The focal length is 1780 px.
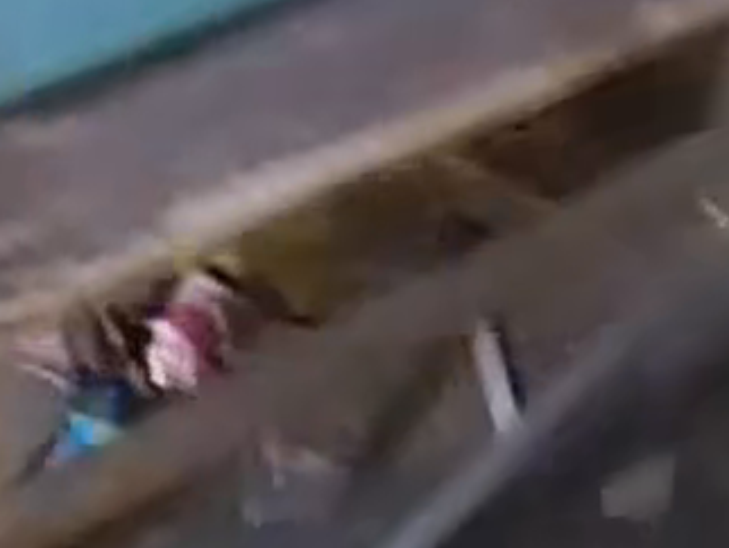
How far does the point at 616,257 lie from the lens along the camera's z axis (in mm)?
1636

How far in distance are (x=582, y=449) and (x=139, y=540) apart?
408 mm

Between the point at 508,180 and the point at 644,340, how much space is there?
7.65 inches

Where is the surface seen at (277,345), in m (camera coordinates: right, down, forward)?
(-0.077, 0.063, 1.579)

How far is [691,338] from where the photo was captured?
1648 mm

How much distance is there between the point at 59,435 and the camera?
5.005 feet

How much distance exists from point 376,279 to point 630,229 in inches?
9.41

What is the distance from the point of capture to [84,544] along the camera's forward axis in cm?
145.1

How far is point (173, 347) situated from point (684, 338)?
18.33 inches

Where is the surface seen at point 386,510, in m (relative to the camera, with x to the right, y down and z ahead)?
(0.018, 0.203, 1.552)

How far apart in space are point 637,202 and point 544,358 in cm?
16.5

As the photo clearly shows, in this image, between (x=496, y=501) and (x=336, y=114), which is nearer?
(x=336, y=114)

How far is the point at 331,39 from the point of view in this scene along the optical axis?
84.8cm

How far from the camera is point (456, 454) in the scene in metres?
1.59

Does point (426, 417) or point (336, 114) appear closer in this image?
point (336, 114)

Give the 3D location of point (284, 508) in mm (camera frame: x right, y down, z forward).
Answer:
(-68, 195, 1505)

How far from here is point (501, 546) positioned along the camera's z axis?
156.7 cm

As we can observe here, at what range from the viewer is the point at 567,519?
1.59 meters

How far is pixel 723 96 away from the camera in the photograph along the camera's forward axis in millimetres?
1615

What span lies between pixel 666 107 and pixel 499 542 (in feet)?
1.36
